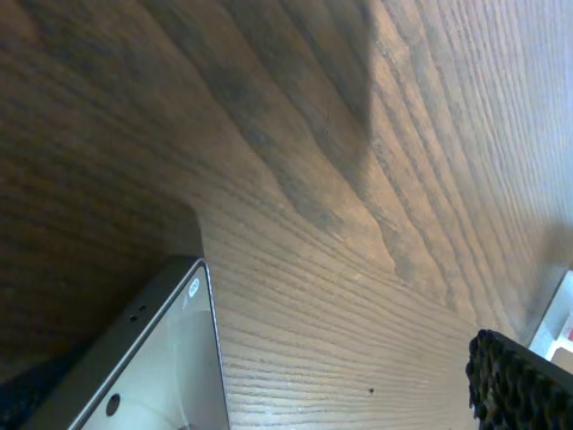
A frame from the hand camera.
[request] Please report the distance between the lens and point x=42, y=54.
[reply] Roughly 0.068 m from the viewpoint.
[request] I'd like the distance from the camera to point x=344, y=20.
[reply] Its depth is about 0.111 m.
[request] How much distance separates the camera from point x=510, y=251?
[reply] About 0.312 m.
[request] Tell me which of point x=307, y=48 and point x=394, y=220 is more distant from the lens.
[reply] I'd go with point x=394, y=220.
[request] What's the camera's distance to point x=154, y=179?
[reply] 0.090 m or so.
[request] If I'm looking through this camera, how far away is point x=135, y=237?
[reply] Depth: 0.091 m.
